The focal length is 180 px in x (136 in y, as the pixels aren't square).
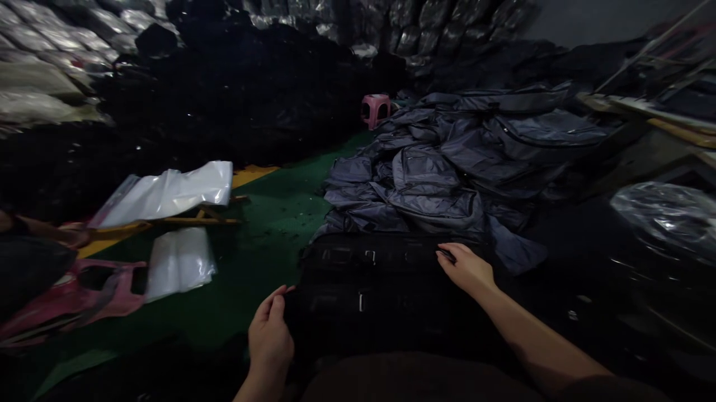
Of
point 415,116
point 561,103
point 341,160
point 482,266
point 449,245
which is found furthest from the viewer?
point 341,160

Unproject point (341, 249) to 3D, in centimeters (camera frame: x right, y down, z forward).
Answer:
(-4.8, 13.7, 39.3)

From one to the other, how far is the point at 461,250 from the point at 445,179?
2.646ft

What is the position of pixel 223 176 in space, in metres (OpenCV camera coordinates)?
(-0.776, -0.200, 0.982)

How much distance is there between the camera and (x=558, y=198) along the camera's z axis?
966 mm

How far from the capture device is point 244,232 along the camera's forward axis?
1.090 meters

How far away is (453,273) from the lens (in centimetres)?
34.1

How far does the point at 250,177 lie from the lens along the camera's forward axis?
157.1cm

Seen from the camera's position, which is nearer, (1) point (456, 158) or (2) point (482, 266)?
(2) point (482, 266)

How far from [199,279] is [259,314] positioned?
33.71 inches

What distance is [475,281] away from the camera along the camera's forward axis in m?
0.318

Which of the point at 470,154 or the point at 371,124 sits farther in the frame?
the point at 371,124

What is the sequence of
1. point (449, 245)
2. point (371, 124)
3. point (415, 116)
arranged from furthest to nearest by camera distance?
point (371, 124) → point (415, 116) → point (449, 245)

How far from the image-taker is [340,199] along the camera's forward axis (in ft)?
3.767

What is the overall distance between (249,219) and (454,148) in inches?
56.78

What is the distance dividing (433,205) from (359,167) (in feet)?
2.582

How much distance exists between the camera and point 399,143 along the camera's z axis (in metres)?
1.368

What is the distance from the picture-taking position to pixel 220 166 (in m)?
1.012

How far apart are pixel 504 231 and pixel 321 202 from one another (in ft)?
3.503

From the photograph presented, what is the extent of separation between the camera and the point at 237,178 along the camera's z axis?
1579 millimetres

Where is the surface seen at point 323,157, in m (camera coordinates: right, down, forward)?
(-0.364, -0.558, 1.614)

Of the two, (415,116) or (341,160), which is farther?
(341,160)

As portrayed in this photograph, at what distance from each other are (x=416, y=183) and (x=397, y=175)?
160 millimetres
